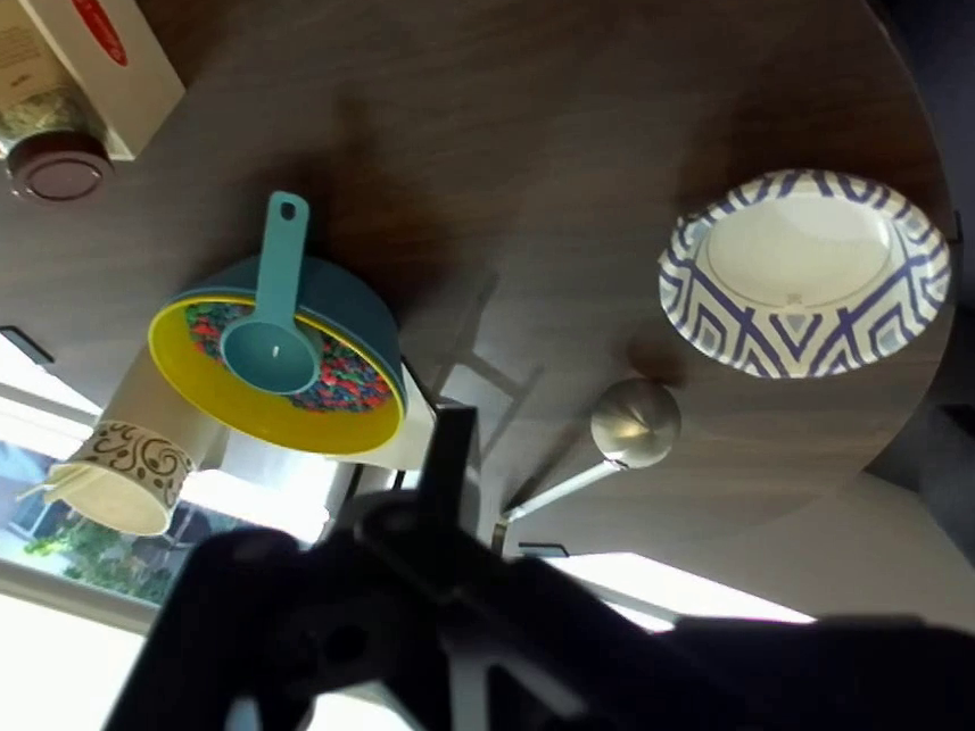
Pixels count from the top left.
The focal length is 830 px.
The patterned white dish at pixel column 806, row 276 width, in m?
roughly 0.152 m

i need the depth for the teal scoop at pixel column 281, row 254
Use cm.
roughly 47.3 cm

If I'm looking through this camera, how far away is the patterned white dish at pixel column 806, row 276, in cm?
roughly 48.4 cm

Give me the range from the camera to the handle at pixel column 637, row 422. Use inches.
roughly 23.0 in

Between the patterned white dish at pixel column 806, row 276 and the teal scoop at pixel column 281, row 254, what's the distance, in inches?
roughly 11.8 in

